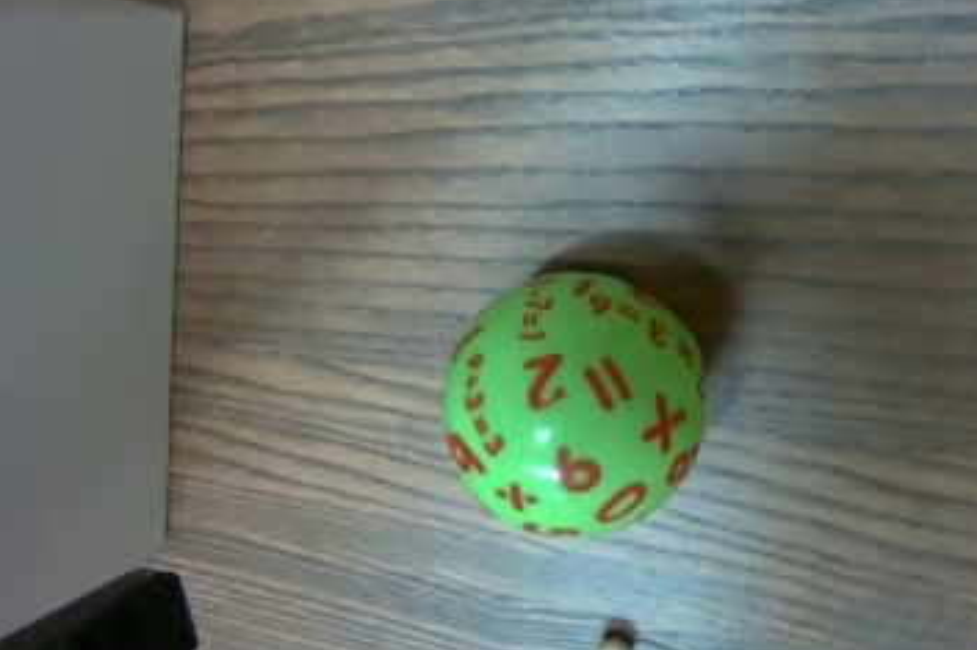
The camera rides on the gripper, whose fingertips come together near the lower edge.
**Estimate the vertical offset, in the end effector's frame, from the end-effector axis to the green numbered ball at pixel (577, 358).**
Down: 0.9 in

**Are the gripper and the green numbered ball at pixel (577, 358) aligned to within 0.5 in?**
No

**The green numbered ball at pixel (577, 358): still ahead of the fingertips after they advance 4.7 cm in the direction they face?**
Yes

